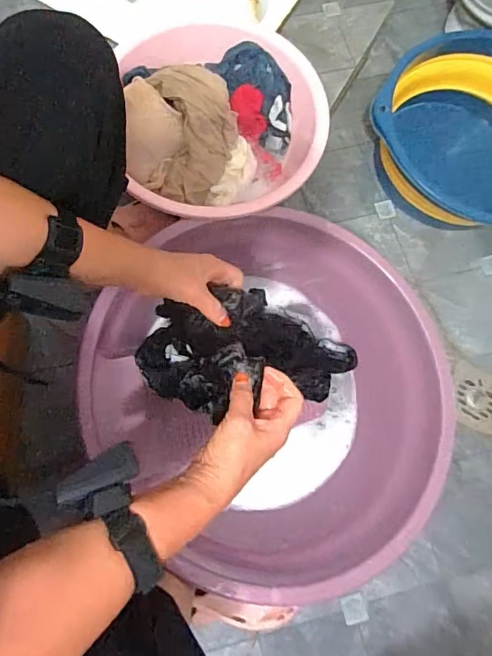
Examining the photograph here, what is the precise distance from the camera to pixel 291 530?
0.731 metres

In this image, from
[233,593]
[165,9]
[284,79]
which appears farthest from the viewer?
[165,9]

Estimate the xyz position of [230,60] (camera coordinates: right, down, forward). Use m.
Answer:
(-0.025, -0.457, 0.739)

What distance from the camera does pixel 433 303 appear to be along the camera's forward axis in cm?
90.0

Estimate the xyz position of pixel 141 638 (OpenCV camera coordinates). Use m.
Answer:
(-0.092, 0.251, 0.435)

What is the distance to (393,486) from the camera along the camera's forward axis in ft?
2.353

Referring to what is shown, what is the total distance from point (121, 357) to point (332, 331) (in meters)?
0.365

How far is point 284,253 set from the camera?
0.757 m

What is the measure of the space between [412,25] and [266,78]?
48.8 centimetres

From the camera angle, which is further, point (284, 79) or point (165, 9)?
point (165, 9)

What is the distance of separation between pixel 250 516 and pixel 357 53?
33.09 inches

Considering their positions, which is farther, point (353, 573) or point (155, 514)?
point (353, 573)

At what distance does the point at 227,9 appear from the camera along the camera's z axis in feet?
3.177

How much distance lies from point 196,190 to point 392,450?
471mm

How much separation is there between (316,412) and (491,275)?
0.415m

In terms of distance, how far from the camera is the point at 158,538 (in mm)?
404

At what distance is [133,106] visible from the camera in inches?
23.62

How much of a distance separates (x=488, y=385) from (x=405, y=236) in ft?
0.933

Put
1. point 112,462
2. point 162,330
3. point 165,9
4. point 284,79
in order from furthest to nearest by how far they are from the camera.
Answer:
1. point 165,9
2. point 284,79
3. point 162,330
4. point 112,462

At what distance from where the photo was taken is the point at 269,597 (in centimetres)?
61.3

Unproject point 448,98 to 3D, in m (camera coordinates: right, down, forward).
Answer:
(0.394, -0.459, 0.932)

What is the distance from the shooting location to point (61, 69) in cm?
38.7

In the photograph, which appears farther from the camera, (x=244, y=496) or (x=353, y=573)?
(x=244, y=496)
